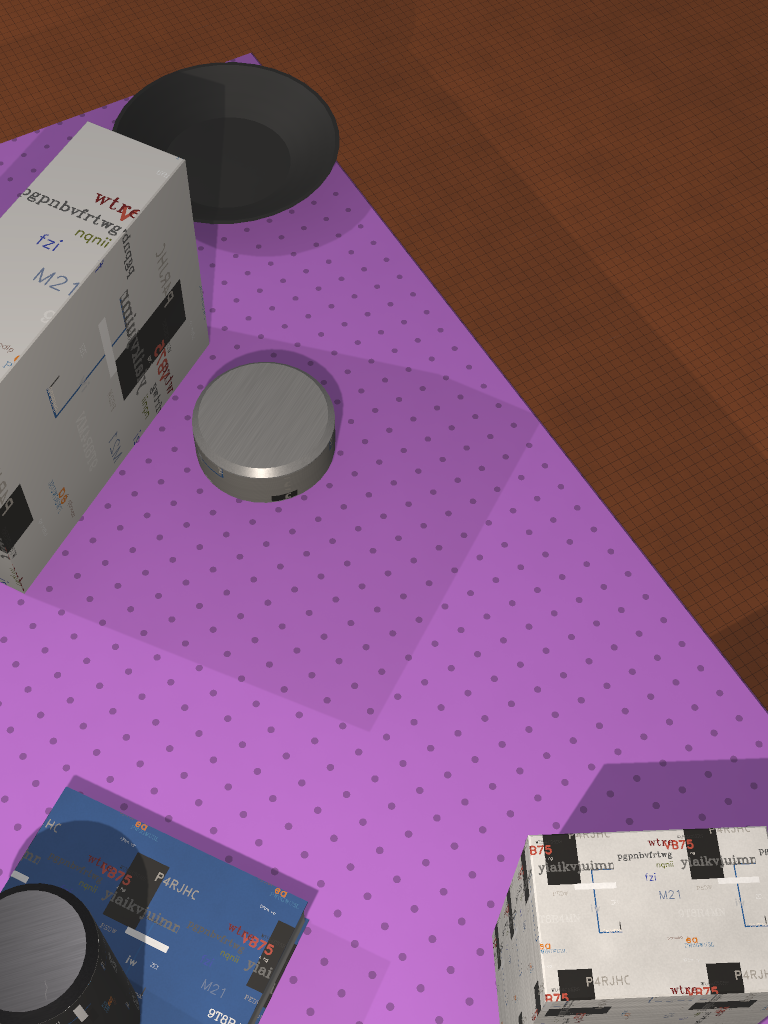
<question>Tell me the distance from the viewpoint to the plate @ [237, 137].
1) 38.3 inches 2) 10.8 inches 3) 20.3 inches 4) 72.1 inches</question>
<answer>1</answer>
<question>Distance of the can @ [264, 431] from the lens?
1) 19.5 inches 2) 12.1 inches 3) 7.5 inches 4) 31.5 inches</question>
<answer>4</answer>
<question>Camera-to-surface at [734, 253] range?
1) 104.3 inches 2) 48.2 inches 3) 70.9 inches 4) 153.4 inches</question>
<answer>3</answer>
<question>How far into the scene is the surface at [204, 349], counting from the camera?
1) 73.2 inches 2) 34.4 inches</question>
<answer>2</answer>
<question>The surface at [60, 482] and the surface at [338, 276]: which one is nearer to the camera?
1) the surface at [338, 276] 2) the surface at [60, 482]</question>
<answer>2</answer>
<question>Can you tell how far the surface at [143, 900] is from the camera?
1) 25.9 inches 2) 7.0 inches 3) 49.7 inches 4) 13.5 inches</question>
<answer>1</answer>
